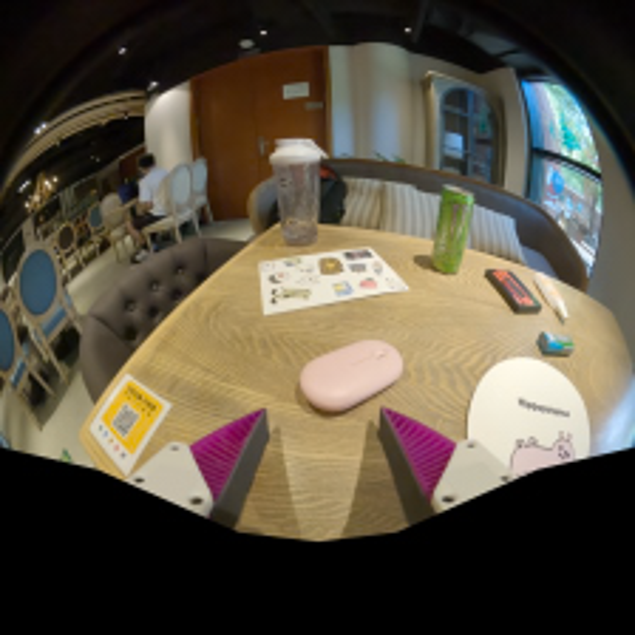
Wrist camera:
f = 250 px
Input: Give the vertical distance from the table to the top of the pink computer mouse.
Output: It reaches 0.019 m.
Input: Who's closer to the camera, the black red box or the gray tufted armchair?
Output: Looks like the black red box.
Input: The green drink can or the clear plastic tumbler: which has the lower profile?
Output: The green drink can is less tall.
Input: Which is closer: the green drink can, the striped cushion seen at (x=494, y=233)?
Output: I'd say the green drink can.
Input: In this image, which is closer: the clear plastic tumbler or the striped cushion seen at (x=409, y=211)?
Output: The clear plastic tumbler is the nearer one.
